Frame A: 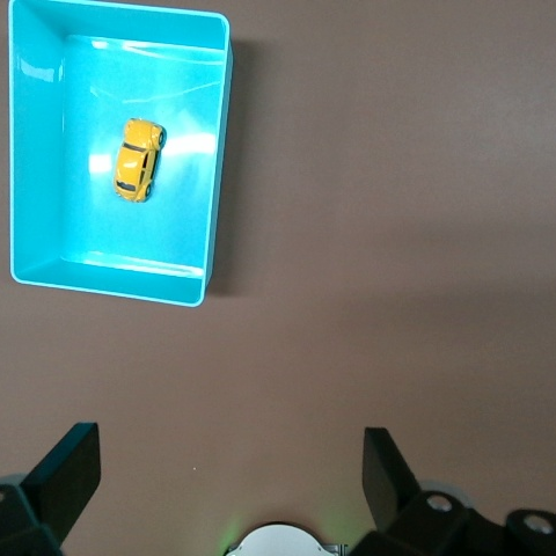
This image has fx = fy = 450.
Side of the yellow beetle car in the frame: left.
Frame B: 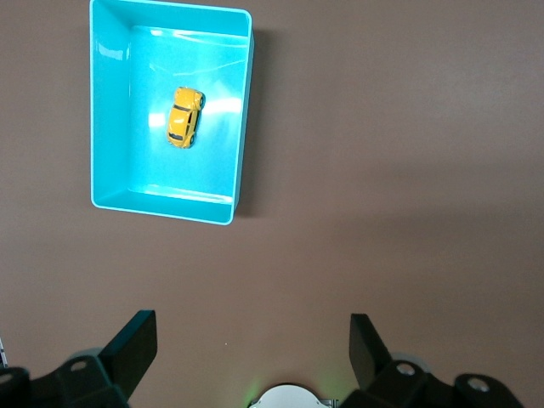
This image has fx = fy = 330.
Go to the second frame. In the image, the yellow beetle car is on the left.
